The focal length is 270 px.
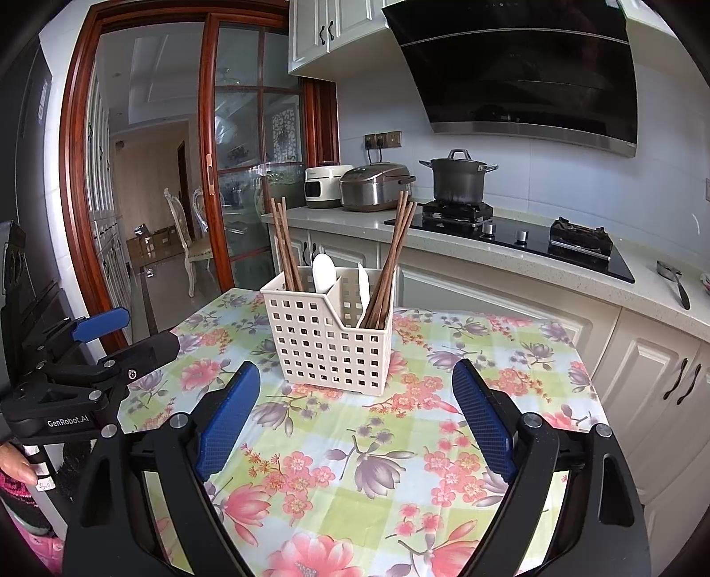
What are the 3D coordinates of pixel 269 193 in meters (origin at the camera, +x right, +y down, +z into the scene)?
(-0.529, -0.607, 1.527)

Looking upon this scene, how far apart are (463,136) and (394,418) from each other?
1224 millimetres

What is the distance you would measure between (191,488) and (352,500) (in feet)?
0.732

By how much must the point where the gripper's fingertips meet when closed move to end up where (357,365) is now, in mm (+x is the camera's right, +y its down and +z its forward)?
(0, 51, 196)

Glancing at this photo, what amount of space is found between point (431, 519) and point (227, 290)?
149.8 centimetres

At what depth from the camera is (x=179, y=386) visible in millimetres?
352

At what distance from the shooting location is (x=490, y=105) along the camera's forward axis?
0.779 meters

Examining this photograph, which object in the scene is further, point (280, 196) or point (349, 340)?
point (280, 196)

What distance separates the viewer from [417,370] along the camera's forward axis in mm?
389

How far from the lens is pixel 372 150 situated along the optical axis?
1.432 metres

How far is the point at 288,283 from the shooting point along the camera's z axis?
35.6 cm

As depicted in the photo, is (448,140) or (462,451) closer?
(462,451)

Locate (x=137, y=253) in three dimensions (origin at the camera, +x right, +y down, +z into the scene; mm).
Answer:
(-4221, -774, 3990)

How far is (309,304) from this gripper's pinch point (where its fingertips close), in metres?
0.181

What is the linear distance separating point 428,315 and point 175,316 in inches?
93.65

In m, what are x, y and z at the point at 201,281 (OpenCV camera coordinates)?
(-1.815, -0.143, 2.841)

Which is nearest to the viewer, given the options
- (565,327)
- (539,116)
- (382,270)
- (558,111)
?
(382,270)

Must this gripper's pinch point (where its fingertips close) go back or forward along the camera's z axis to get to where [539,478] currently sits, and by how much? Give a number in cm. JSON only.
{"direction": "back", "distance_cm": 8.0}

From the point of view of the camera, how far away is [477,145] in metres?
1.015

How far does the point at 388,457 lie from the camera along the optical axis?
10.13 inches

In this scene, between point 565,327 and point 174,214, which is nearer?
point 565,327

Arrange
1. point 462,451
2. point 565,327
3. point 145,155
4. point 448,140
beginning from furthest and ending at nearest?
point 145,155 → point 448,140 → point 565,327 → point 462,451

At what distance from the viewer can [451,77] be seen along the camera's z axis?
0.773m

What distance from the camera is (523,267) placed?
550 mm

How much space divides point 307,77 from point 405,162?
83.1cm

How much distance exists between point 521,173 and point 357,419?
44.84 inches

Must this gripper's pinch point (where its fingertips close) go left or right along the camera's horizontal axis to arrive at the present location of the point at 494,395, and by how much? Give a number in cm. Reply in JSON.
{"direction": "right", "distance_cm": 5.2}
